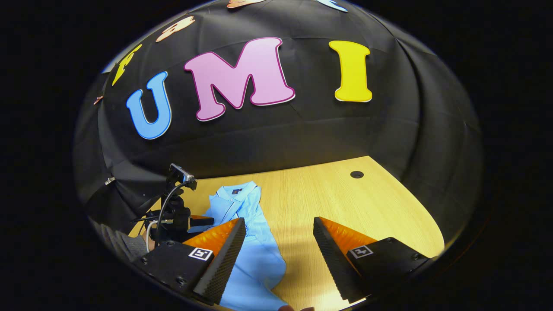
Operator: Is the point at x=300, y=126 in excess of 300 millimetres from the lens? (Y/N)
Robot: Y
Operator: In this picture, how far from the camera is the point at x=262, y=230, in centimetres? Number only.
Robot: 30.3
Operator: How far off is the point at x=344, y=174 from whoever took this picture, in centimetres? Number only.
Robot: 46.9
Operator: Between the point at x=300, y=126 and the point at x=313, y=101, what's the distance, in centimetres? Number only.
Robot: 11.4
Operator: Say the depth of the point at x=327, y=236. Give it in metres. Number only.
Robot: 0.096
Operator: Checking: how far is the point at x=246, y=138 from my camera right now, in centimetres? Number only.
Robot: 50.5
